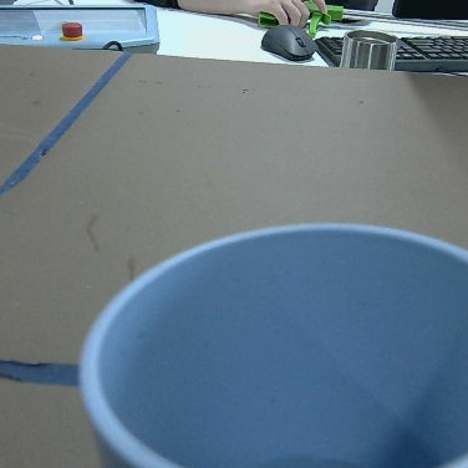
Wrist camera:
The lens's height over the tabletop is eighteen centimetres.
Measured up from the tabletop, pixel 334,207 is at zero centimetres.
